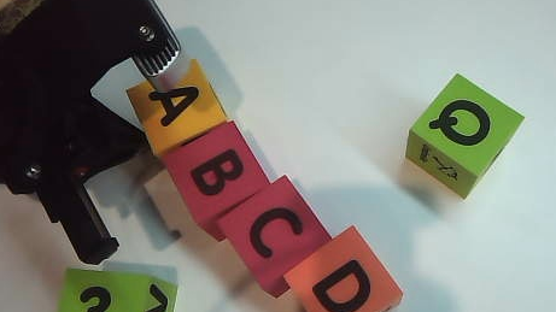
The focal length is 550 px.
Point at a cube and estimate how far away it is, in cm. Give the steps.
Position in the image: (460, 134)
Edges: (432, 174), (488, 94)
Span in the image = sqrt((488 - 432)^2 + (174 - 94)^2) = 98 px
Real span ≈ 6.4 cm
Depth = focal length * real span / span in the image = 550 * 6.4 / 98 = 35.9 cm
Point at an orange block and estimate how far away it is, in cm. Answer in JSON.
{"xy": [343, 284], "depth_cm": 31.5}
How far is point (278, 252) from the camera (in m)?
0.32
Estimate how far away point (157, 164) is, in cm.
39.6
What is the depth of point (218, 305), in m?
0.36
